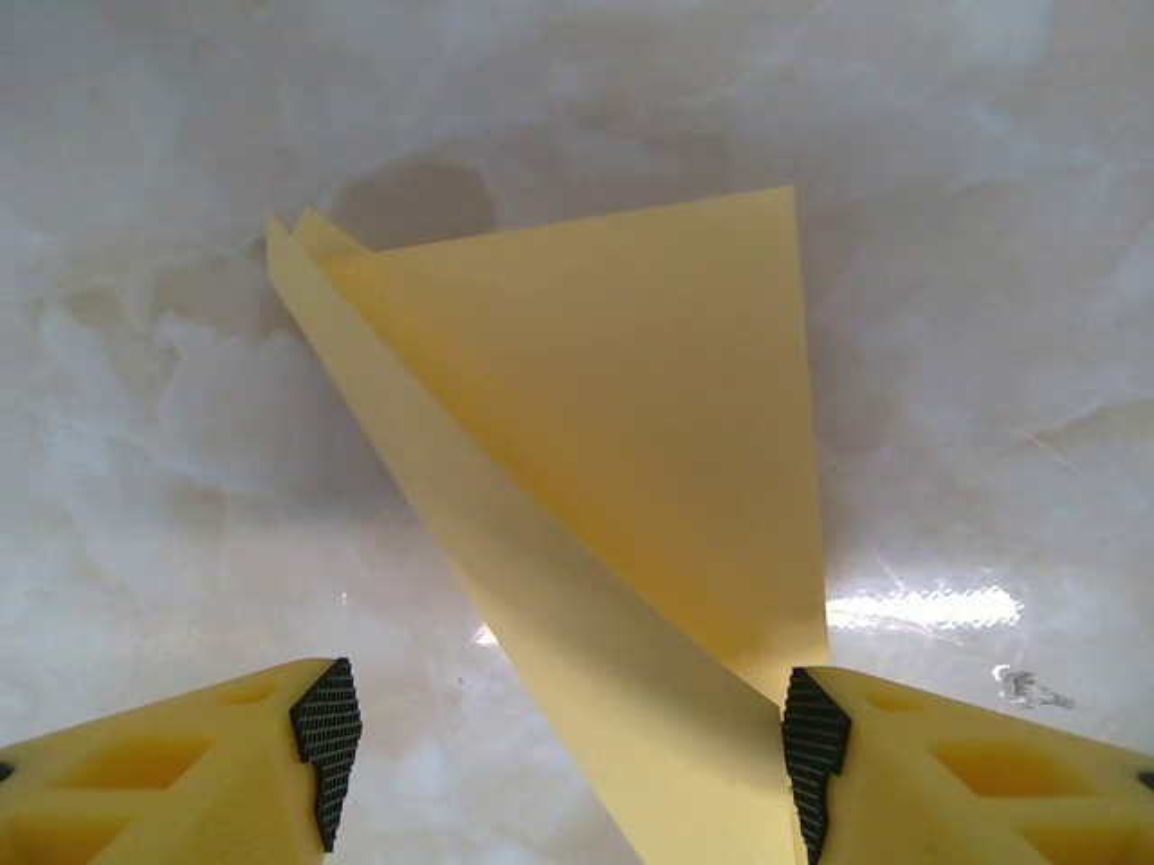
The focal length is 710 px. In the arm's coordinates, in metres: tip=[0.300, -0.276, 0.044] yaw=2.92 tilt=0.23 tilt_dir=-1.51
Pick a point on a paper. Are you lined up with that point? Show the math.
Paper: at (579, 395)
Spot straight below the gripper: (581, 604)
Error right in the image ≈ -0.001 m
Error up in the image ≈ 0.036 m
Image right, in the arm's axes = (cos(yaw), sin(yaw)) = (cos(2.92), sin(2.92)) = (-0.976, 0.220)
Image up, in the arm's axes = (-sin(yaw), cos(yaw)) = (-0.220, -0.976)
Move = error right · image right + error up · image up = -0.001 · (-0.976, 0.220) + 0.036 · (-0.220, -0.976) = (-0.007, -0.035) m
Goal = tip + move = (0.300, -0.276) + (-0.007, -0.035) = (0.293, -0.311) m
Length of the move = √((-0.007)² + (-0.035)²) = 0.036 m
Lined up (within 0.02 m)? 0.036 ≥ 0.02, so no
